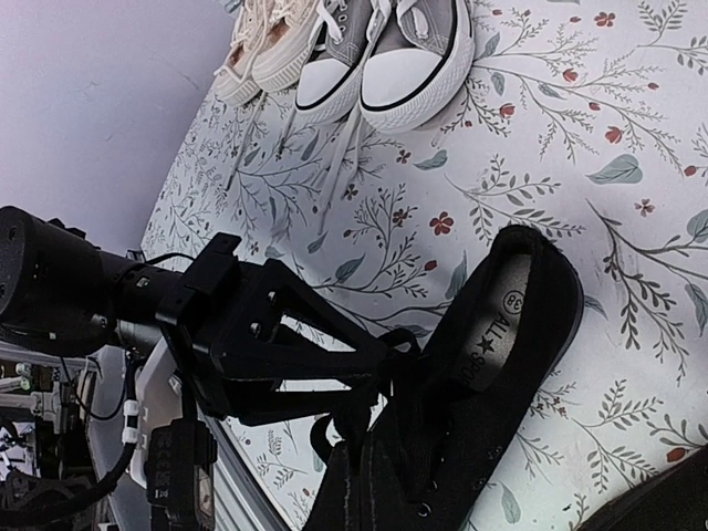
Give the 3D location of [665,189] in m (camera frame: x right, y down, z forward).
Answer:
(0.172, -0.041, 0.158)

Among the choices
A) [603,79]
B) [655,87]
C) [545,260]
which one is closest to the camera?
[545,260]

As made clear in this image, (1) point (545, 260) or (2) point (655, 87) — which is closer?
(1) point (545, 260)

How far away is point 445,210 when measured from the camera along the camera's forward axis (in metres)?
0.250

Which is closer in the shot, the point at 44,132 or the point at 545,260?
the point at 545,260

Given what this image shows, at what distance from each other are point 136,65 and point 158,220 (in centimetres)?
30.2

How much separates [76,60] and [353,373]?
28.02 inches

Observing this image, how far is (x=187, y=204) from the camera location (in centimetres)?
53.4

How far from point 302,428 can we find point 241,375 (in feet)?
0.516

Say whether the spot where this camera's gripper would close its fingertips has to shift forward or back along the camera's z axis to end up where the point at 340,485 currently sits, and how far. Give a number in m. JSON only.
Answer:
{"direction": "back", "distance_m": 0.023}

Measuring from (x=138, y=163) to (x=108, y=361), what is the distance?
427 mm

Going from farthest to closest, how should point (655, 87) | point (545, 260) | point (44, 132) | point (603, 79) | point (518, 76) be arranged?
point (44, 132), point (518, 76), point (603, 79), point (655, 87), point (545, 260)

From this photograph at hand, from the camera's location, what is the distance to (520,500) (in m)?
0.173

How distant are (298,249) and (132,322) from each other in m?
0.177

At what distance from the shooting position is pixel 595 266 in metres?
0.180

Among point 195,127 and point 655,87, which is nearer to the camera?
point 655,87

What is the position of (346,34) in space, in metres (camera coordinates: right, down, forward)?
(-0.008, -0.208, 0.301)

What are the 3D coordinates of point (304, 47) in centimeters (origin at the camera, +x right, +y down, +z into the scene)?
(-5.6, -23.6, 36.3)

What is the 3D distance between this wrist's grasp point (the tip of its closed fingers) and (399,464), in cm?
10.5

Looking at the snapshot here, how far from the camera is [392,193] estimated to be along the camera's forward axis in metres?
0.283

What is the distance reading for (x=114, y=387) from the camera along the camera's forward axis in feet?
2.073

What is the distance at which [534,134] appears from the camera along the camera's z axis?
217 millimetres

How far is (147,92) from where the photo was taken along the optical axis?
0.595m

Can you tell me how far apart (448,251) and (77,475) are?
278.4cm

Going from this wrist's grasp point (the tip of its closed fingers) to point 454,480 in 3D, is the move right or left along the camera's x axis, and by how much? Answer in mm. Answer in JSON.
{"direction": "right", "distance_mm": 48}

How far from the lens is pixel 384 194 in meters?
0.288

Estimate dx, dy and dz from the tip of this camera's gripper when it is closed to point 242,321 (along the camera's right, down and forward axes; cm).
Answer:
(-5.2, -2.6, 7.1)
